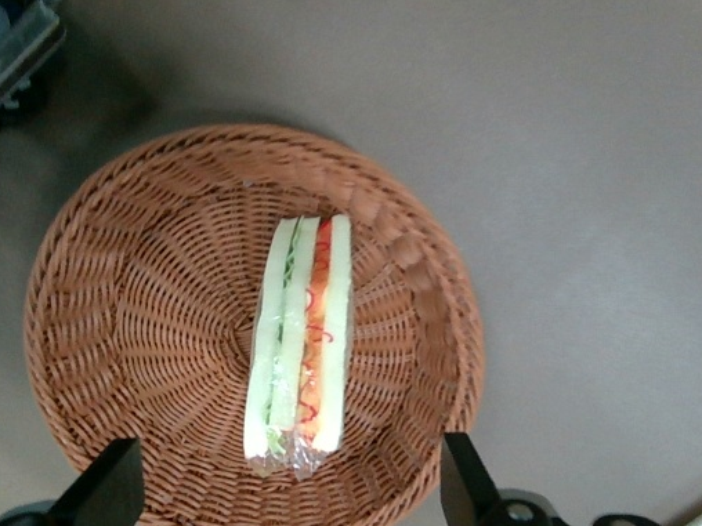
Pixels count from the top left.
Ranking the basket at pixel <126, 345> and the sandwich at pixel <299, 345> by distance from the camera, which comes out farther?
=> Farther: the basket
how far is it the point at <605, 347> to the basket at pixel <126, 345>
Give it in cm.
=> They're about 34.2 cm apart.
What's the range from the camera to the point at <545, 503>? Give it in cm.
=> 40.4 cm, roughly.
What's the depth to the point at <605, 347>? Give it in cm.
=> It's 37.5 cm away.
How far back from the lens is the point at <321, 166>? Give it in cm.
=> Its depth is about 31.1 cm.
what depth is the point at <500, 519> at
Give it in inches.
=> 4.1 in from the camera.
